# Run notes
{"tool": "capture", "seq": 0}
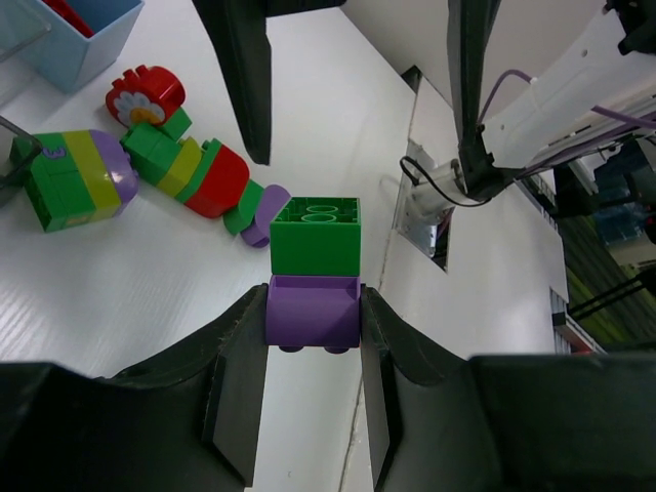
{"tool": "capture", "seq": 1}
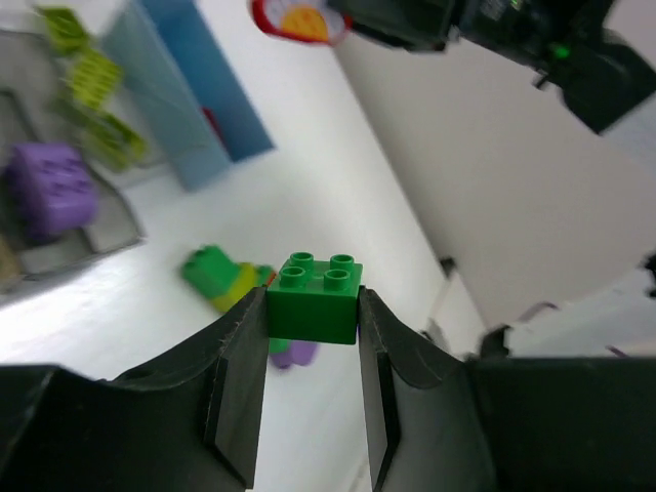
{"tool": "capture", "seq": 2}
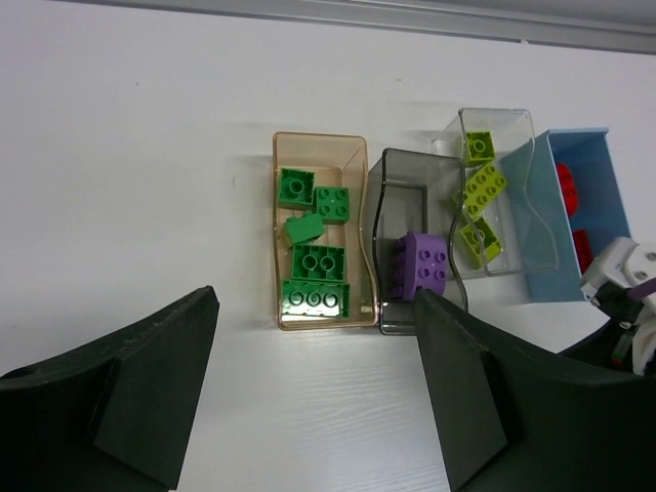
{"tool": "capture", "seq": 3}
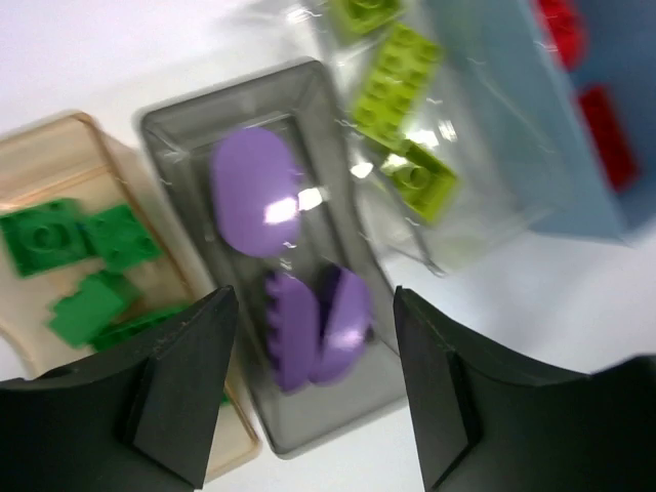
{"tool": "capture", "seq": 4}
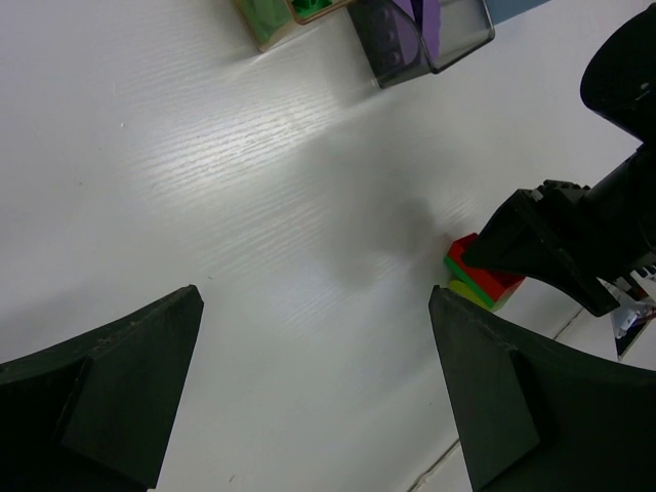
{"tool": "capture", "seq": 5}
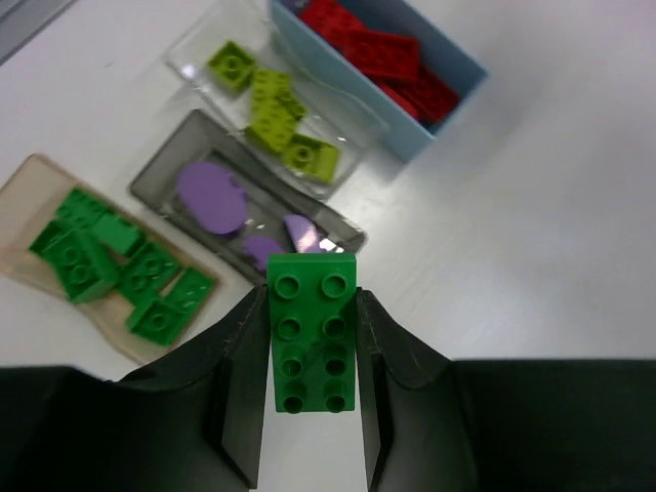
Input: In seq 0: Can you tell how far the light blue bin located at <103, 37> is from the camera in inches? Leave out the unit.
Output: 11.8
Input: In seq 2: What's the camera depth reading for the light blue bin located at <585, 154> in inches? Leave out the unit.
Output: 16.7
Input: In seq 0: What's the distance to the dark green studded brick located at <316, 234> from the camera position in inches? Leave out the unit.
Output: 5.5
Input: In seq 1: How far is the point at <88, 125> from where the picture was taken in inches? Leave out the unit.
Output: 12.9
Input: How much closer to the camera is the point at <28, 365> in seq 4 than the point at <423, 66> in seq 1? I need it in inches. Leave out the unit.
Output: 25.6
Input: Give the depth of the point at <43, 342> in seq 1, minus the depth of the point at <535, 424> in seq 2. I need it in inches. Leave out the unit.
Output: 8.5
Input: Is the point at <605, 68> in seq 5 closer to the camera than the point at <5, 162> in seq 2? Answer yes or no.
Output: no
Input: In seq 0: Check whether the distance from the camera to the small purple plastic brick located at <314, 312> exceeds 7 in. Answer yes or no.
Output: no
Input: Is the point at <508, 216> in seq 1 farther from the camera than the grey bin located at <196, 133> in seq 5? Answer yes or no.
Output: yes
